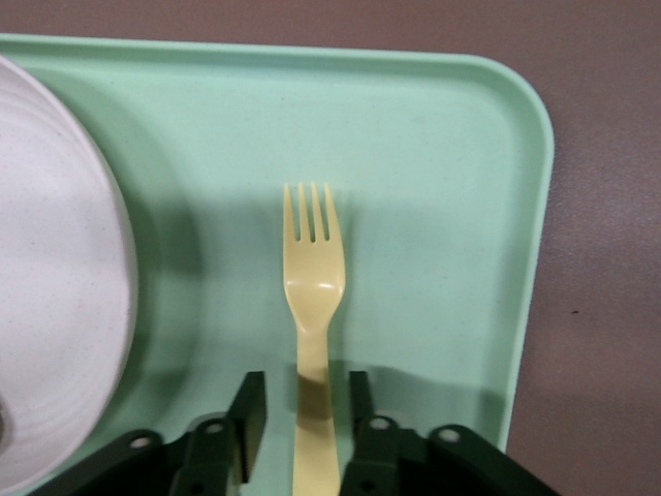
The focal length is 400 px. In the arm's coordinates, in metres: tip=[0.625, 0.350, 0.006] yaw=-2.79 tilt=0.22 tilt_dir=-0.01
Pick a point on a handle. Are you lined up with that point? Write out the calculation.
Handle: at (314, 388)
Where the gripper would land: (306, 395)
Gap right in the picture ~ 0.008 m
Gap up in the picture ~ 0.009 m
Picture right, in the arm's axes = (cos(yaw), sin(yaw)) = (cos(-2.79), sin(-2.79)) = (-0.939, -0.344)
Picture up, in the arm's axes = (-sin(yaw), cos(yaw)) = (0.344, -0.939)
Move = gap right * picture right + gap up * picture up = 0.008 * (-0.939, -0.344) + 0.009 * (0.344, -0.939) = (-0.004, -0.011) m
New position = tip + move = (0.625, 0.350) + (-0.004, -0.011) = (0.621, 0.339) m
Distance to move = sqrt((-0.004)**2 + (-0.011)**2) = 0.012 m
Lined up (within 0.02 m)? 0.012 < 0.02, so yes
